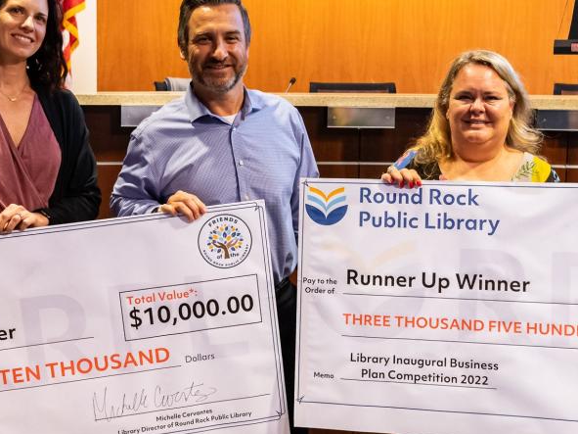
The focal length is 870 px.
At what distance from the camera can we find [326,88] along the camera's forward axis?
4.80m

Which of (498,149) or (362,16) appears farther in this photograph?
(362,16)

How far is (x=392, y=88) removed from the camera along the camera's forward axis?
15.6ft

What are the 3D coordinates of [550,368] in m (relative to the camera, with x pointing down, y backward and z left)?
(0.34, -1.95, -0.59)

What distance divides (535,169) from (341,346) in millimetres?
610

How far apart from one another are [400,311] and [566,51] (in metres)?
3.05

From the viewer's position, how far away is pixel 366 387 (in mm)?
2042

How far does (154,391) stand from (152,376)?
4 cm

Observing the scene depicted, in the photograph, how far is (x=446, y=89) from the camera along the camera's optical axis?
80.8 inches

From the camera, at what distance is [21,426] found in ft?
6.58

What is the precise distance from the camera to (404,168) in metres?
2.06

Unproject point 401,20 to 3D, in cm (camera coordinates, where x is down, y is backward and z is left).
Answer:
(-144, -646, -83)

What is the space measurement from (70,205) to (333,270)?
66cm

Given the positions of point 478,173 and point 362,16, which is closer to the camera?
point 478,173

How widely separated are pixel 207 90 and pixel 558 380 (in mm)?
1041

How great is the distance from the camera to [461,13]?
6.39 metres

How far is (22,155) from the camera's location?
2.07 meters

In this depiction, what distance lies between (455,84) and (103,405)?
3.62ft

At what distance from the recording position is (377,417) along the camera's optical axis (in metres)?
2.03

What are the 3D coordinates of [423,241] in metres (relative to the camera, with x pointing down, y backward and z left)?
(0.06, -2.01, -0.31)

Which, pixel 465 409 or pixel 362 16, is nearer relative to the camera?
pixel 465 409
